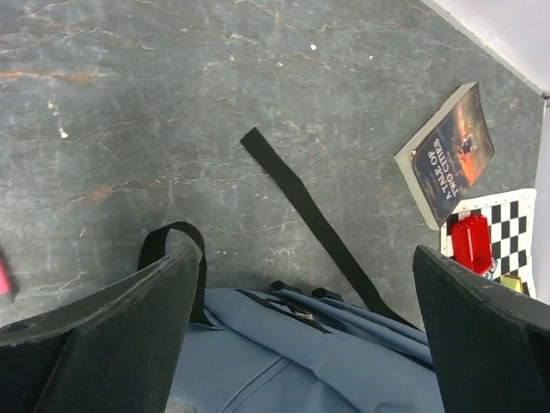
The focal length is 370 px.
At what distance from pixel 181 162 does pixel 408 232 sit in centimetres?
35.9

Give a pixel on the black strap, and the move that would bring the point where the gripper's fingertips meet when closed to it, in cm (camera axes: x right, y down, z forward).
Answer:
(310, 215), offset (3.3, -0.8, 31.6)

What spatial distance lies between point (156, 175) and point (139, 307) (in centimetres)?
28.6

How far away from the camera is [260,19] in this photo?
0.414 meters

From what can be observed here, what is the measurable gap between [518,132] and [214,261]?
0.682 meters

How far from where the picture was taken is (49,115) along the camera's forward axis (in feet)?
1.066

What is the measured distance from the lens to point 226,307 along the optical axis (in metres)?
0.336

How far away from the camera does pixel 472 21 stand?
0.603m

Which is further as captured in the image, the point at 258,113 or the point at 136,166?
the point at 258,113

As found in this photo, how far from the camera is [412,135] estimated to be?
55.1cm

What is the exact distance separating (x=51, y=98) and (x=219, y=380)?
0.867 ft

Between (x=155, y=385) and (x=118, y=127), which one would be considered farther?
(x=118, y=127)

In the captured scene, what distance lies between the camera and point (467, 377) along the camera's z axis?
0.094 meters

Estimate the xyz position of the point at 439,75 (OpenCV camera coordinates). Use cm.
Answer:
(26.6, -21.2, 57.7)

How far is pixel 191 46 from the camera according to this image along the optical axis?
1.243ft

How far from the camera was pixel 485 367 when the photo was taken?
0.084 metres

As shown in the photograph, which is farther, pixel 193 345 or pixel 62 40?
pixel 62 40

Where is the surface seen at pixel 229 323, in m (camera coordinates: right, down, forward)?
(-0.037, 0.095, 0.306)
